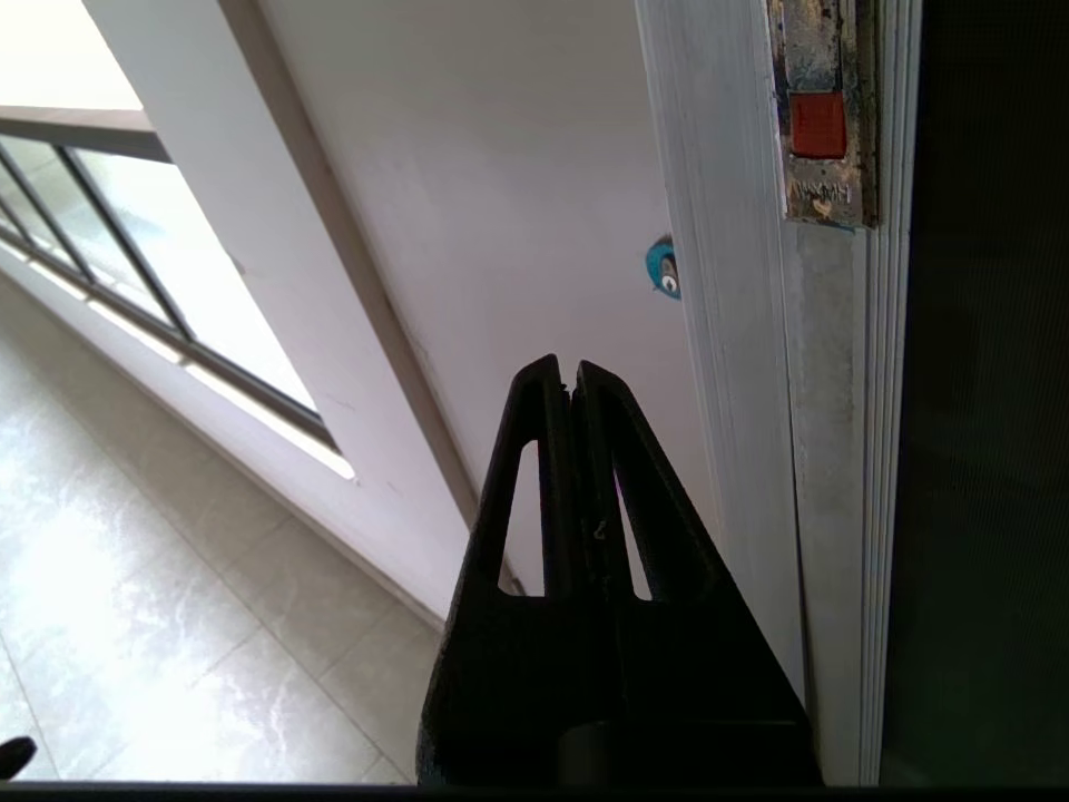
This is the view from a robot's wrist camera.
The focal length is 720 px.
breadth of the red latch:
0.013 meters
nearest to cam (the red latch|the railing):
the red latch
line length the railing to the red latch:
2.074 meters
